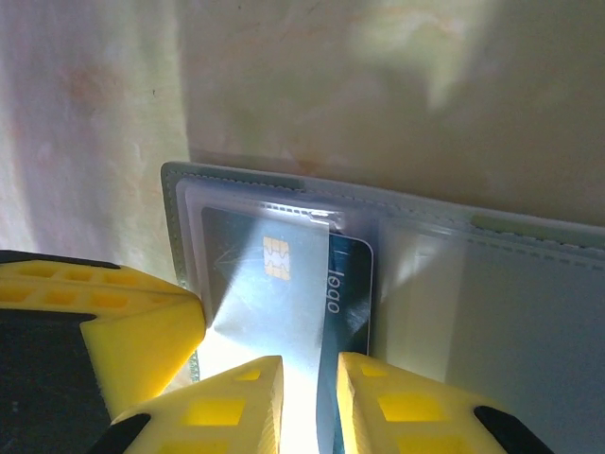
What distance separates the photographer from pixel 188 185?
0.390 feet

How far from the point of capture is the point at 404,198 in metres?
0.08

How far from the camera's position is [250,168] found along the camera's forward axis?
0.360 feet

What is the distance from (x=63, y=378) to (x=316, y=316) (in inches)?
2.57

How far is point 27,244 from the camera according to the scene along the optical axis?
29.8cm

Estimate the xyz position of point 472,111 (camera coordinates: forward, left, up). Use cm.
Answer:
(6.8, -3.1, 2.2)

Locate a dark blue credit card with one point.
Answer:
(346, 284)

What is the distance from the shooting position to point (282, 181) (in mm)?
101

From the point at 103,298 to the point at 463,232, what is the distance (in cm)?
10.0

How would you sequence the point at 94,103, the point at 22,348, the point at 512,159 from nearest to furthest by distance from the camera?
1. the point at 512,159
2. the point at 22,348
3. the point at 94,103

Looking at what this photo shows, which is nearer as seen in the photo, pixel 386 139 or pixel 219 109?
pixel 386 139

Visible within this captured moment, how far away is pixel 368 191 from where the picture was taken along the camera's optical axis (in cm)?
8.4

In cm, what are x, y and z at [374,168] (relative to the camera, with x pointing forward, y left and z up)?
(8.4, -1.6, 1.3)

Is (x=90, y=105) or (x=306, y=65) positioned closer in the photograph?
(x=306, y=65)

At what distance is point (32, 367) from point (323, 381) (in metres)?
0.07

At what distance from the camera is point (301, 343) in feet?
0.34

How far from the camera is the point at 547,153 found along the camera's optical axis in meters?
0.06

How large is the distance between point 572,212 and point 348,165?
46 mm
